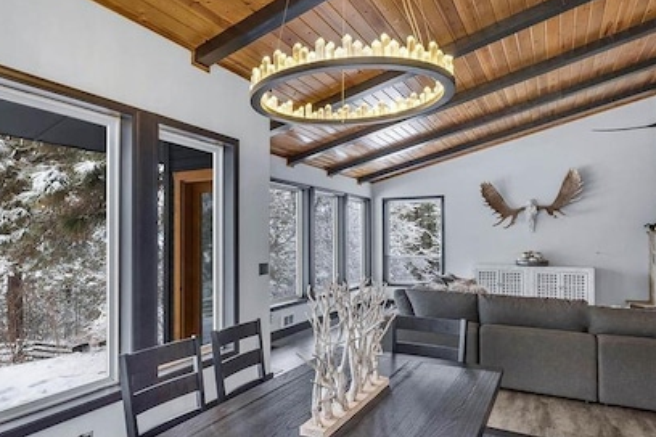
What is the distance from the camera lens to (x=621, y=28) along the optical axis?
480 centimetres

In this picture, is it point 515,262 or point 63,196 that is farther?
point 515,262

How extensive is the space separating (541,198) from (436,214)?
1.79 m

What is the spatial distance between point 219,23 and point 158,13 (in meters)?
0.43

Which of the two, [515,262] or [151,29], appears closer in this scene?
[151,29]

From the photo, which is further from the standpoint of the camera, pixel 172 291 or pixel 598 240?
pixel 598 240

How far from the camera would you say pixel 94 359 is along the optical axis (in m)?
2.72

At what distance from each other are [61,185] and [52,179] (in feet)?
0.22

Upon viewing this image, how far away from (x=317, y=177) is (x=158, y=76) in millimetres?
4560

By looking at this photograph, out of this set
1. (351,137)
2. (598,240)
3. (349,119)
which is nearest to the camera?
(349,119)

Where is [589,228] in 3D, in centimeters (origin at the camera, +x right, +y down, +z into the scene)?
(428, 18, 806)

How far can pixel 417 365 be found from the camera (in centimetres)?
237

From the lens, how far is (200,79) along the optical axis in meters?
3.47

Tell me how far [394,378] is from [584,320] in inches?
107

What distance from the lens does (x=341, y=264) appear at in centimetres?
827

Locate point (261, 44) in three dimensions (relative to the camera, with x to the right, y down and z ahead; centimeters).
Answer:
(-53, -134, 353)

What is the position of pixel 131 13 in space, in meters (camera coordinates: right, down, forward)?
(-1.23, -1.27, 2.78)

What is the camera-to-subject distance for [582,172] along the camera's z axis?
26.7 ft

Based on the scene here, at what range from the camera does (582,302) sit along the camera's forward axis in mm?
4200

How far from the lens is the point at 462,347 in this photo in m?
2.51

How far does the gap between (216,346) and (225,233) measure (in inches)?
69.8

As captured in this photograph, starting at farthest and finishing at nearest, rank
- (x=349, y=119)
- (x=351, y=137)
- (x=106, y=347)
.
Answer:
1. (x=351, y=137)
2. (x=349, y=119)
3. (x=106, y=347)

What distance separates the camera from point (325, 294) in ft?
5.68
